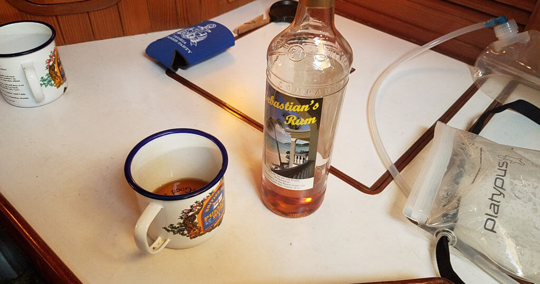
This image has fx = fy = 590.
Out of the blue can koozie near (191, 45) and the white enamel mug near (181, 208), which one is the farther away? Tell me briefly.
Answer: The blue can koozie is deeper.
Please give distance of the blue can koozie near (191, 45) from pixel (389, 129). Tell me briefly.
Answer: Around 262 mm.
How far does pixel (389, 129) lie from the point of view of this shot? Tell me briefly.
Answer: Roughly 662 mm.
